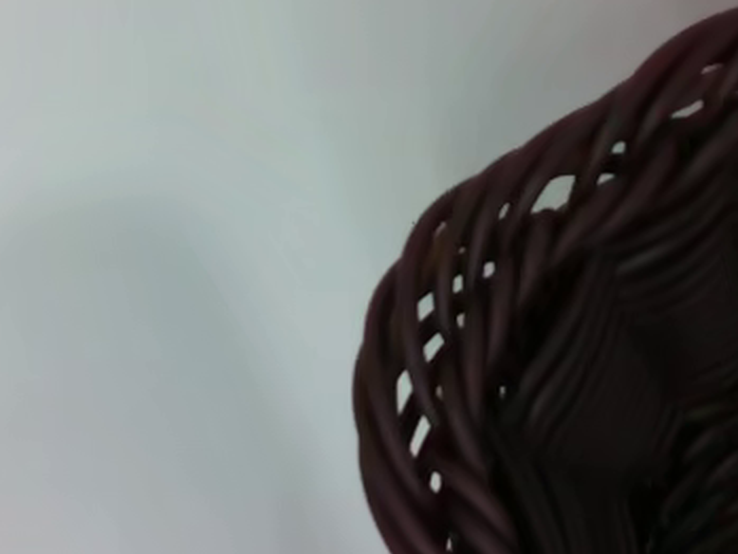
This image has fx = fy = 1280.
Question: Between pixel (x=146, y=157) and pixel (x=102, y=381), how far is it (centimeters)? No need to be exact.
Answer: 5 cm

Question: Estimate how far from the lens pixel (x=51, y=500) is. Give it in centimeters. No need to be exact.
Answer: 27 cm

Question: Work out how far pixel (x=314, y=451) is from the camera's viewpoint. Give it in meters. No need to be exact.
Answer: 0.26 m

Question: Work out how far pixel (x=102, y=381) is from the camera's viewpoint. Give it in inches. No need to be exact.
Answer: 11 in

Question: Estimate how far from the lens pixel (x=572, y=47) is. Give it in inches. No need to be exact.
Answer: 10 in

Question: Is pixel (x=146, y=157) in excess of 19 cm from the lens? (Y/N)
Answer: Y

